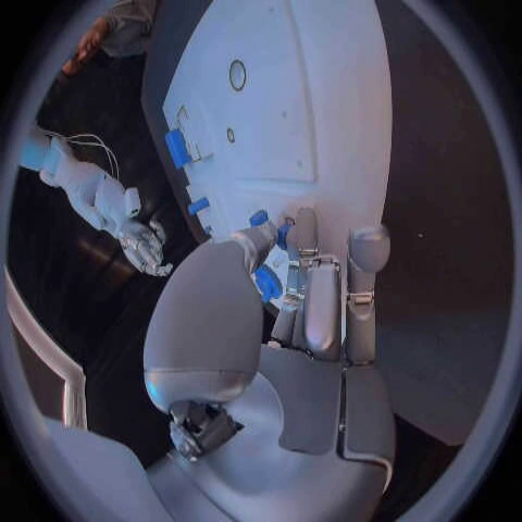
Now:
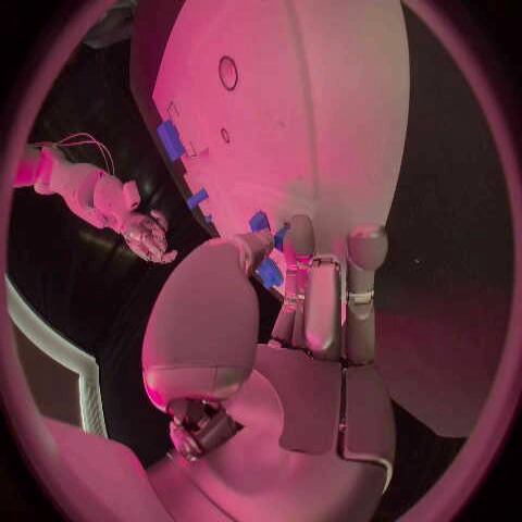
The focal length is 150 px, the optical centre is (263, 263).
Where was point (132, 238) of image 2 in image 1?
[128, 245]
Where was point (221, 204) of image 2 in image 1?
[221, 212]
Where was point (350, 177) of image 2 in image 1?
[348, 160]
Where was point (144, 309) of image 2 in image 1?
[135, 324]
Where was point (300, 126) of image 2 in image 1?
[301, 117]
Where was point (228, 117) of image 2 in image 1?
[235, 117]
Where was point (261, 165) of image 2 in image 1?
[264, 161]
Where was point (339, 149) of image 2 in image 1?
[337, 134]
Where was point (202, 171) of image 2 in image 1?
[205, 178]
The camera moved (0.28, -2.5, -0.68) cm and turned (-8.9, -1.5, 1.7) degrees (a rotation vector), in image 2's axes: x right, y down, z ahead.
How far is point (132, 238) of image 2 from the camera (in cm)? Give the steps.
Same point in image 1: (128, 245)
Lens distortion: too large to triangulate
Estimated depth ≈ 26.9 cm
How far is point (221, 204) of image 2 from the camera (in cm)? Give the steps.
Same point in image 1: (221, 212)
Lens distortion: too large to triangulate
Estimated depth ≈ 23.7 cm
